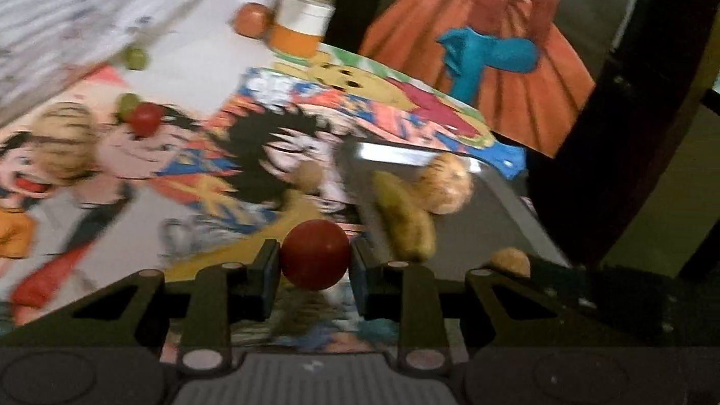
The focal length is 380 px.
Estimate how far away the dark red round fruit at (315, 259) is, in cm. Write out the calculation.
Physical size ~ 2.7 cm
Opposite edges: (315, 219), (315, 291)
Size in pixels = 291 - 219 = 72 px
Depth = focal length * physical size / size in pixels = 380 * 2.7 / 72 = 14.2 cm
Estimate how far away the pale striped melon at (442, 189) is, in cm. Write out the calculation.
Physical size ~ 5.2 cm
Opposite edges: (442, 154), (442, 215)
Size in pixels = 215 - 154 = 61 px
Depth = focal length * physical size / size in pixels = 380 * 5.2 / 61 = 32.4 cm
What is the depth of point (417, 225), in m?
0.26
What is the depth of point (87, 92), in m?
0.31
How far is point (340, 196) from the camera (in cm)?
31.3
